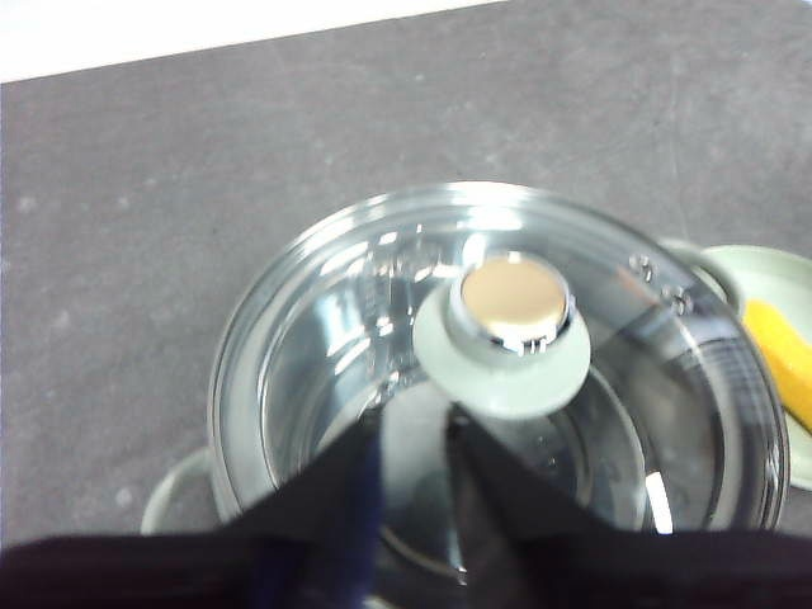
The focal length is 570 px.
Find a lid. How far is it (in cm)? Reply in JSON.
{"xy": [657, 428], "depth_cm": 31.2}
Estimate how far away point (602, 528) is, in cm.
7.8
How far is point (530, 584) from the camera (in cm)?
6.9
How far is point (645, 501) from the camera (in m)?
0.305
